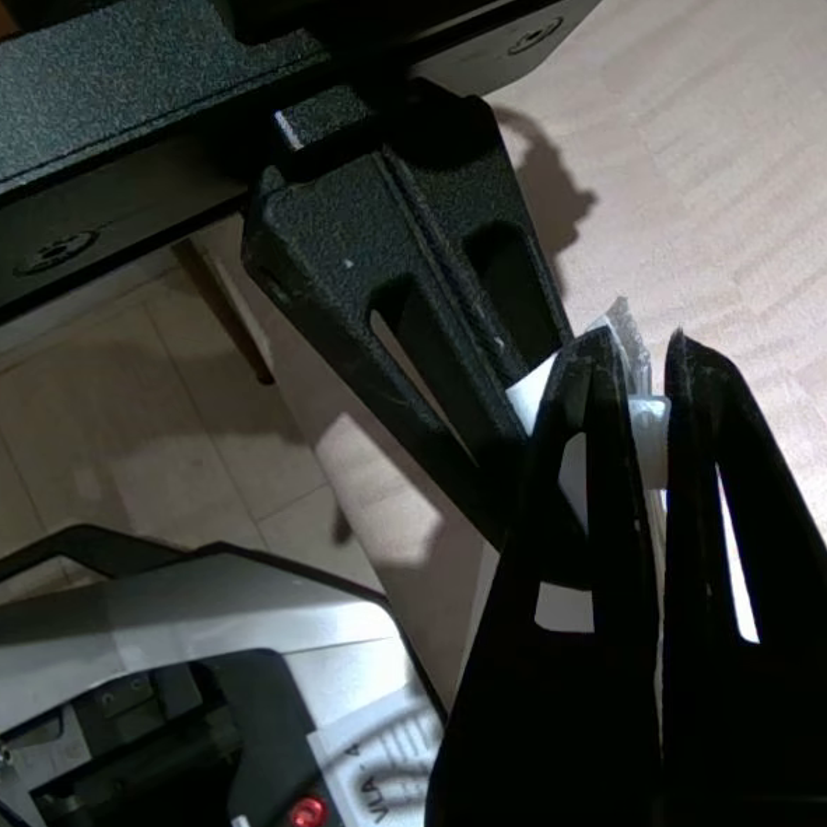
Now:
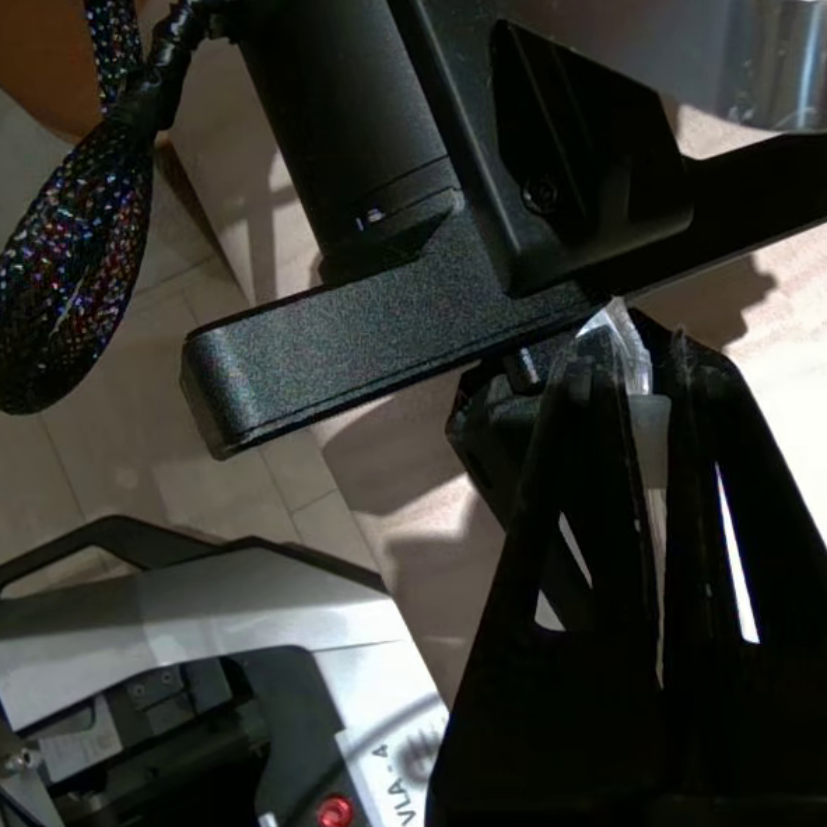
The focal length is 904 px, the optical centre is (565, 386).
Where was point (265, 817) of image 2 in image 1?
[237, 820]
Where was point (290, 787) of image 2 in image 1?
[264, 790]
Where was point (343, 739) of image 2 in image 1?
[315, 740]
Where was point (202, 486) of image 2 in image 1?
[165, 496]
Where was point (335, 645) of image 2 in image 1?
[305, 647]
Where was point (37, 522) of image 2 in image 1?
out of view
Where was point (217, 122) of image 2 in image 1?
hidden
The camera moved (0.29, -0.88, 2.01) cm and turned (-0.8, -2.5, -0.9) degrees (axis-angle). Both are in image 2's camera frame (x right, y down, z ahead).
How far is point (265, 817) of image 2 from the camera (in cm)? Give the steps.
Match in image 1: (237, 820)
Lens distortion: small
With the camera's turn undone = (237, 820) rotated by (0.8, 2.5, 0.9) degrees = (276, 794)
Shift in y = 794 - 817 = -23 px
Pixels from centre = 794 - 386 = 408 px
Depth = (focal length * move down - pixels from centre * move ahead) / shift = (904 * (-0.88) - 408 * 2.01) / (-23) = (-795.52 - 820.08) / (-23) = -1615.6 / (-23) = 70.2 cm
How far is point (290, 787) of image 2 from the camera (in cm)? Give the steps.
Match in image 1: (264, 790)
Lens distortion: small
With the camera's turn undone = (264, 790) rotated by (0.8, 2.5, 0.9) degrees = (303, 765)
Shift in y = 765 - 787 = -22 px
Pixels from centre = 765 - 386 = 379 px
Depth = (focal length * move down - pixels from centre * move ahead) / shift = (904 * (-0.88) - 379 * 2.01) / (-22) = (-795.52 - 761.79) / (-22) = -1557.31 / (-22) = 70.8 cm
